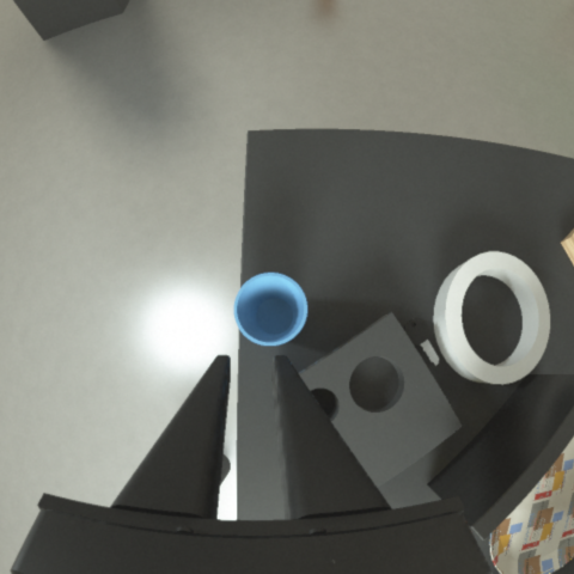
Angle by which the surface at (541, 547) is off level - 0°
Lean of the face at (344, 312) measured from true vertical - 90°
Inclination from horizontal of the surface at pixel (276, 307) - 0°
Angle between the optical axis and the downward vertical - 12°
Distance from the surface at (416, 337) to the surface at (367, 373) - 2 inches
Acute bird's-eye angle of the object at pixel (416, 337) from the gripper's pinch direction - 59°
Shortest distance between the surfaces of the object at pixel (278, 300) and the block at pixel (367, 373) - 1 inch
